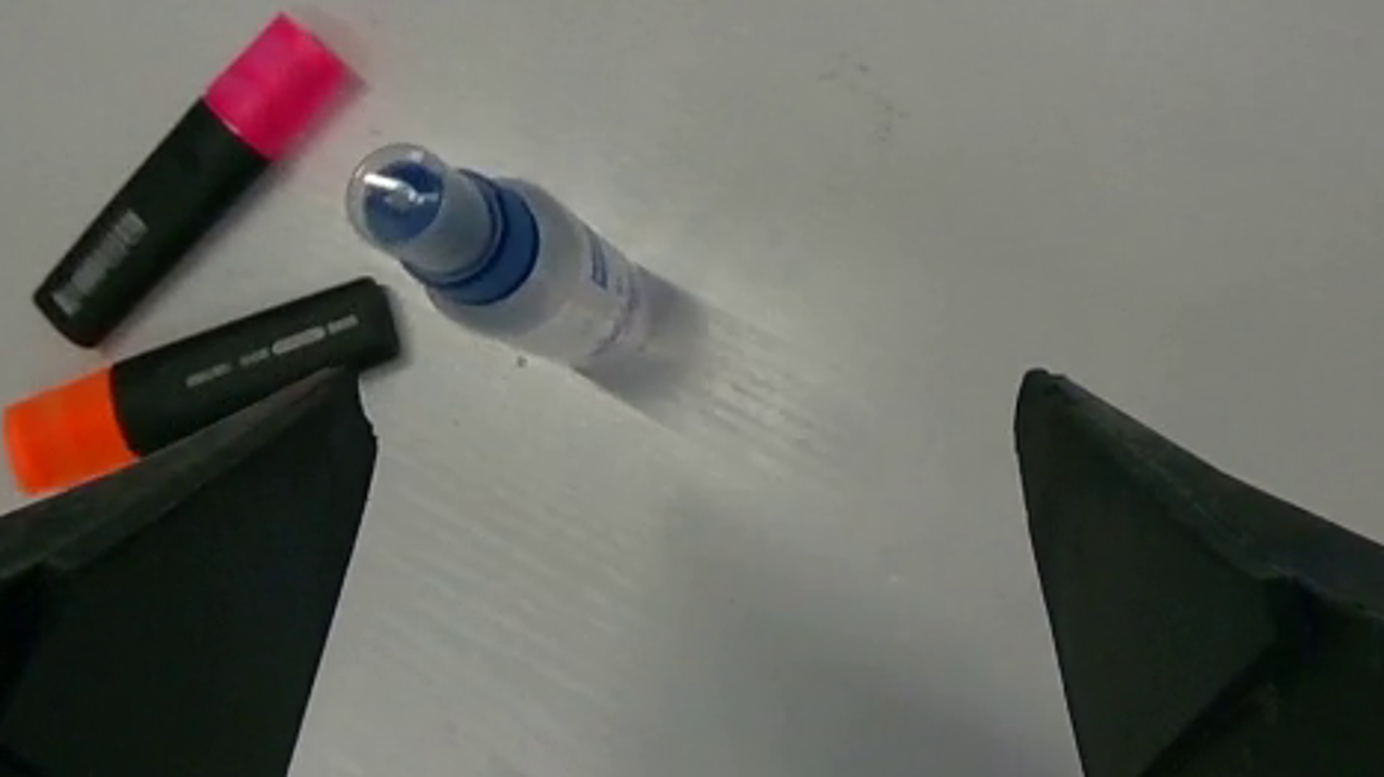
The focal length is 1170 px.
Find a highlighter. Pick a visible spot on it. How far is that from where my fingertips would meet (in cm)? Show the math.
Where the fingertips would meet: pixel (688, 402), depth ≈ 14.9 cm
Highlighter: pixel (283, 84), depth ≈ 31.3 cm
Ahead = object depth - fingertip depth = 31.3 - 14.9 = 16.4 cm
Right of the fingertips ≈ -11.6 cm
Down from the fingertips ≈ -6.4 cm
Distance = √(ahead² + right² + down²) = √(16.4² + (-11.6)² + (-6.4)²) = 21.1 cm
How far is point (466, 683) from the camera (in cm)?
29.0
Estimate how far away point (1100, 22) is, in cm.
30.2
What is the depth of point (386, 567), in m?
0.298
